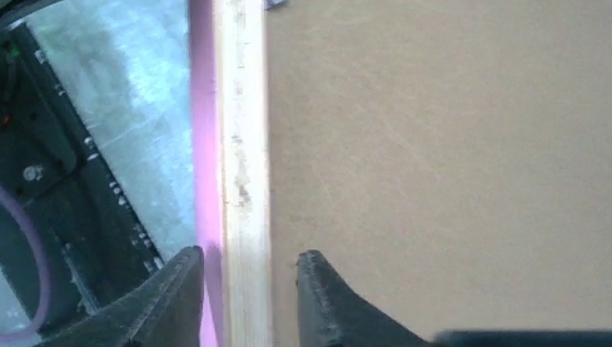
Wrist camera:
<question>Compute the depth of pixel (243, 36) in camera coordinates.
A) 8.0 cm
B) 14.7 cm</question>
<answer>B</answer>
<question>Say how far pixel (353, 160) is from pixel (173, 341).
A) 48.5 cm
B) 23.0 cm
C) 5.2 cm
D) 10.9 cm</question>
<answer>D</answer>
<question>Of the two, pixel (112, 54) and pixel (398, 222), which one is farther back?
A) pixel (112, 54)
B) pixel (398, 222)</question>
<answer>A</answer>
